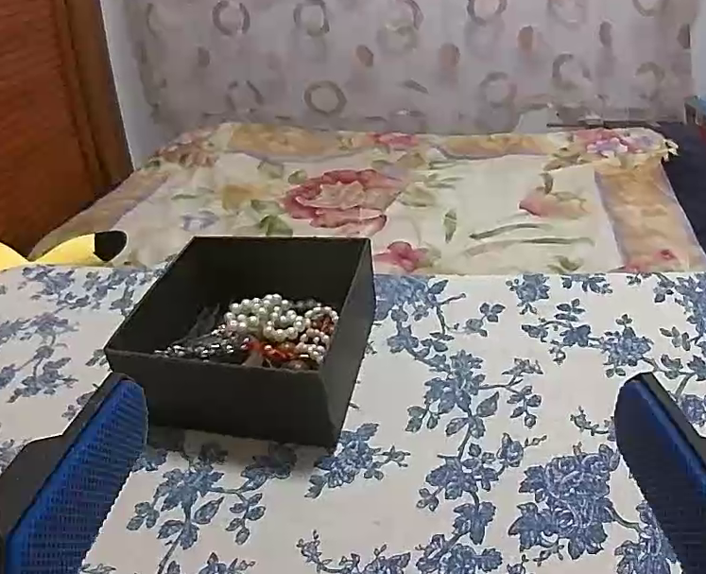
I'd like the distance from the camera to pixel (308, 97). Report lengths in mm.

2186 mm

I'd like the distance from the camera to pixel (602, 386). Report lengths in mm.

312 mm

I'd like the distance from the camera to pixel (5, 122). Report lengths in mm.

1057 mm

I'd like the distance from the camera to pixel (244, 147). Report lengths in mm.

1463 mm

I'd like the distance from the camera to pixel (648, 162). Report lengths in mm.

1182 mm

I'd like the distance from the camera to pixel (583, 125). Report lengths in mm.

2047 mm

